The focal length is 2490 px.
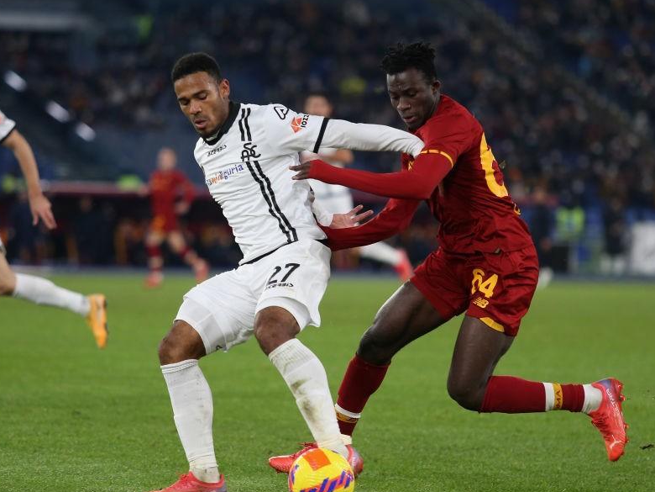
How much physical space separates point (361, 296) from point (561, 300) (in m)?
3.61

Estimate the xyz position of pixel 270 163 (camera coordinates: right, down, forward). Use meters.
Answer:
(-0.27, -0.40, 11.94)

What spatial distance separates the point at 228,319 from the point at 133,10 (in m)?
66.3

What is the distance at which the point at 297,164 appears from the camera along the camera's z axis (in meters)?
12.0

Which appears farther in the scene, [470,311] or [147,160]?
[147,160]

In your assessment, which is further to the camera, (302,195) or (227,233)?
(227,233)

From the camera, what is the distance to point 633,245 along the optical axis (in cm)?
6476

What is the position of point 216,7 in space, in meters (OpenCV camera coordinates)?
(-3.54, -7.59, 79.15)

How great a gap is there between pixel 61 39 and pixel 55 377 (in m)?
57.2

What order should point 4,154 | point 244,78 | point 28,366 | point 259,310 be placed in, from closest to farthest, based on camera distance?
1. point 259,310
2. point 28,366
3. point 4,154
4. point 244,78

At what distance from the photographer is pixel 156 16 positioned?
7784cm

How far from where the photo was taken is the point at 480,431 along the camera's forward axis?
16.1 metres

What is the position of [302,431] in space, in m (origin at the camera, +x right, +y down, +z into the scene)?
(-0.16, 1.17, 15.63)

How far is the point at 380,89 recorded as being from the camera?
235ft

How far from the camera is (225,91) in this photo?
12059 mm

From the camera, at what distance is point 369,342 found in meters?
13.2

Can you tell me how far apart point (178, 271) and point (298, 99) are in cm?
993

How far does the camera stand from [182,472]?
42.0 ft

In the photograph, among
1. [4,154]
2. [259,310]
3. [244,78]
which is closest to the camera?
[259,310]

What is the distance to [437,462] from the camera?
44.8 ft

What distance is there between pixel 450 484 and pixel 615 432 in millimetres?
1212

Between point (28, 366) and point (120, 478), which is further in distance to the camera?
point (28, 366)

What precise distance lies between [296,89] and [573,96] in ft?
32.8
